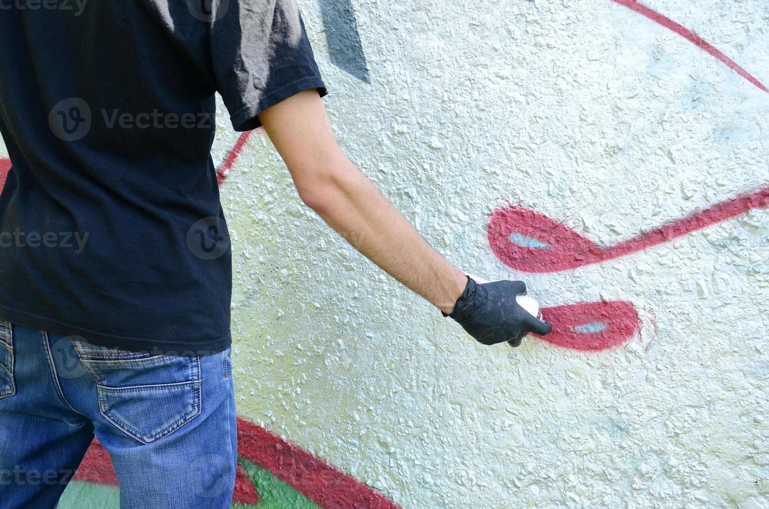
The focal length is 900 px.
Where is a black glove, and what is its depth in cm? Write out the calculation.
Position in the image: (496, 313)
Opposite edges: (456, 300), (551, 329)
Size in pixels = √((551 − 456)² + (329 − 300)²) = 99 px
True size ≈ 14.7 cm
Depth = focal length × true size ÷ size in pixels = 900 × 14.7 ÷ 99 = 133.6 cm
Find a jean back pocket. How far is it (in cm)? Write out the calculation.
Position in the image: (143, 390)
Opposite edges: (75, 350), (198, 413)
Size in pixels = √((198 − 75)² + (413 − 350)²) = 138 px
True size ≈ 18.1 cm
Depth = focal length × true size ÷ size in pixels = 900 × 18.1 ÷ 138 = 118.0 cm
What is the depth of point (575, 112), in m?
1.456
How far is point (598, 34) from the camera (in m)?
1.431
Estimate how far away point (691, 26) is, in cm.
137.3
